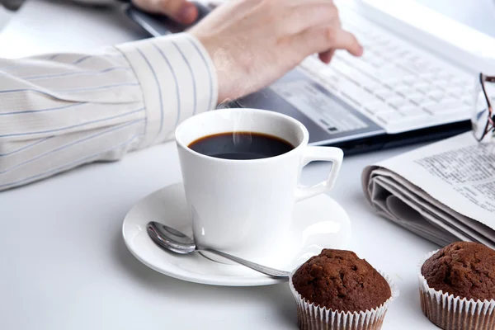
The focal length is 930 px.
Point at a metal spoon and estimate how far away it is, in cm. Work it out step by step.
Position in the image: (189, 246)
Edge pixels: (146, 228), (288, 277)
Size in the image = √((288 - 146)² + (277 - 228)²) = 150 px
Real size ≈ 9.7 cm
Distance from the camera = focal length × real size / size in the image = 930 × 9.7 / 150 = 60.1 cm
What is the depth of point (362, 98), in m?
0.800
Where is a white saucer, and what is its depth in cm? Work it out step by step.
Position in the image: (205, 271)
Edge pixels: (124, 239), (350, 236)
Size in the image = √((350 - 124)² + (239 - 236)²) = 226 px
Real size ≈ 14.9 cm
Distance from the camera = focal length × real size / size in the image = 930 × 14.9 / 226 = 61.3 cm
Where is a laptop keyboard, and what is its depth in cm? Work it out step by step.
Position in the image: (395, 81)
Edge pixels: (308, 58), (471, 109)
Size in the image = √((471 - 308)² + (109 - 58)²) = 171 px
Real size ≈ 15.6 cm
Distance from the camera = focal length × real size / size in the image = 930 × 15.6 / 171 = 84.8 cm
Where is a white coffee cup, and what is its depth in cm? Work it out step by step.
Position in the image: (247, 185)
Edge pixels: (218, 259), (274, 112)
Size in the image = √((274 - 218)² + (259 - 112)²) = 157 px
Real size ≈ 10.0 cm
Distance from the camera = focal length × real size / size in the image = 930 × 10.0 / 157 = 59.2 cm
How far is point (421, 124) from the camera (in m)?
0.762
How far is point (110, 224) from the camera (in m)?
0.650
